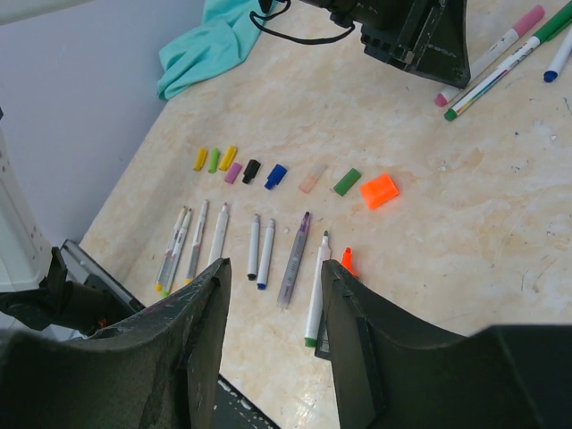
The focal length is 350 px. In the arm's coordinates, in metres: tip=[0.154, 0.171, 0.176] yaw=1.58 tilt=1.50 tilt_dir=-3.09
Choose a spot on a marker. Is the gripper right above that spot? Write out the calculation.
Marker: pixel (289, 281)
Going straight down, the gripper lands at: (406, 350)
Offset right in the picture: about -0.099 m
Offset up in the picture: about 0.080 m
Picture right, in the arm's axes = (cos(yaw), sin(yaw)) = (cos(1.58), sin(1.58)) = (-0.009, 1.000)
Picture up, in the arm's axes = (-sin(yaw), cos(yaw)) = (-1.000, -0.009)
Move = offset right * picture right + offset up * picture up = -0.099 * (-0.009, 1.000) + 0.080 * (-1.000, -0.009) = (-0.079, -0.100) m
Goal = tip + move = (0.154, 0.171) + (-0.079, -0.100) = (0.075, 0.071) m
Distance to move = sqrt((-0.079)^2 + (-0.100)^2) = 0.127 m
Lined up (within 0.02 m)? 0.127 >= 0.02, so no
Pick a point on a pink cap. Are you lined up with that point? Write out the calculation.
Pink cap: pixel (534, 15)
Going straight down, the gripper lands at: (406, 350)
Offset right in the picture: about 0.185 m
Offset up in the picture: about 0.272 m
Picture right, in the arm's axes = (cos(yaw), sin(yaw)) = (cos(1.58), sin(1.58)) = (-0.009, 1.000)
Picture up, in the arm's axes = (-sin(yaw), cos(yaw)) = (-1.000, -0.009)
Move = offset right * picture right + offset up * picture up = 0.185 * (-0.009, 1.000) + 0.272 * (-1.000, -0.009) = (-0.274, 0.183) m
Goal = tip + move = (0.154, 0.171) + (-0.274, 0.183) = (-0.120, 0.354) m
Distance to move = sqrt((-0.274)^2 + 0.183^2) = 0.329 m
Lined up (within 0.02 m)? 0.329 >= 0.02, so no
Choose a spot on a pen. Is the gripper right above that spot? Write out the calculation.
Pen: pixel (199, 228)
Going straight down, the gripper lands at: (406, 350)
Offset right in the picture: about -0.243 m
Offset up in the picture: about 0.195 m
Picture right, in the arm's axes = (cos(yaw), sin(yaw)) = (cos(1.58), sin(1.58)) = (-0.009, 1.000)
Picture up, in the arm's axes = (-sin(yaw), cos(yaw)) = (-1.000, -0.009)
Move = offset right * picture right + offset up * picture up = -0.243 * (-0.009, 1.000) + 0.195 * (-1.000, -0.009) = (-0.193, -0.245) m
Goal = tip + move = (0.154, 0.171) + (-0.193, -0.245) = (-0.039, -0.074) m
Distance to move = sqrt((-0.193)^2 + (-0.245)^2) = 0.312 m
Lined up (within 0.02 m)? 0.312 >= 0.02, so no
